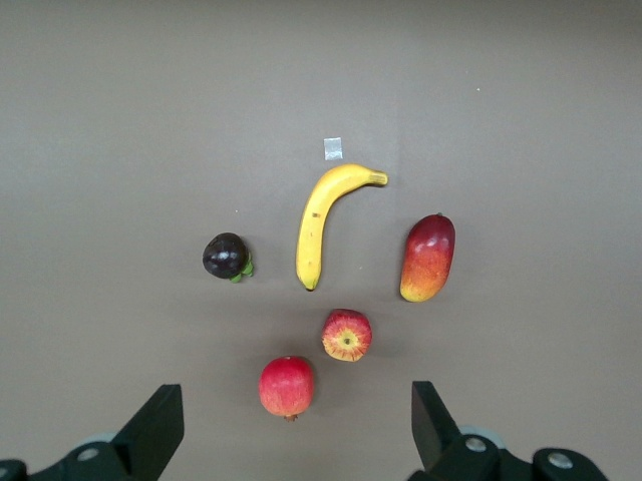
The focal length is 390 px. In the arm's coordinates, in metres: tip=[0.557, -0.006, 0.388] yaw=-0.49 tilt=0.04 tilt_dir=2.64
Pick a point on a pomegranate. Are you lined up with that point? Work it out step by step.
Pomegranate: pixel (288, 388)
Spot straight below the gripper: (329, 263)
Error right in the image ≈ -0.055 m
Error up in the image ≈ -0.154 m
Image right, in the arm's axes = (cos(yaw), sin(yaw)) = (cos(-0.49), sin(-0.49)) = (0.882, -0.471)
Image up, in the arm's axes = (-sin(yaw), cos(yaw)) = (0.471, 0.882)
Move = error right × image right + error up × image up = -0.055 × (0.882, -0.471) + (-0.154) × (0.471, 0.882) = (-0.121, -0.110) m
New position = tip + move = (0.557, -0.006) + (-0.121, -0.110) = (0.436, -0.116) m
Distance to move = √((-0.121)² + (-0.110)²) = 0.164 m
Lined up (within 0.02 m)? 0.164 ≥ 0.02, so no
